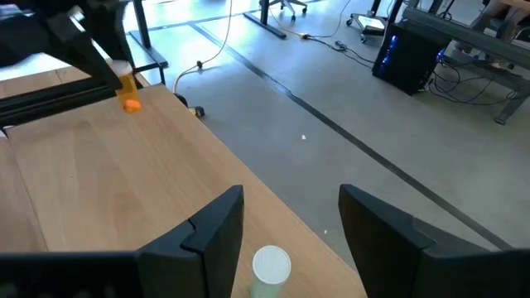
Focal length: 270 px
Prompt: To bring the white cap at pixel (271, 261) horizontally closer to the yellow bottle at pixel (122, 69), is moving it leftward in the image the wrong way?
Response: No

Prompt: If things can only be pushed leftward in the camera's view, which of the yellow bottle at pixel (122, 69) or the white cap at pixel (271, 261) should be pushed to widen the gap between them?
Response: The yellow bottle

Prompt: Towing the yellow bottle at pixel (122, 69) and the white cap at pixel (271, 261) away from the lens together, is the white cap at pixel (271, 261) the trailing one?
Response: Yes

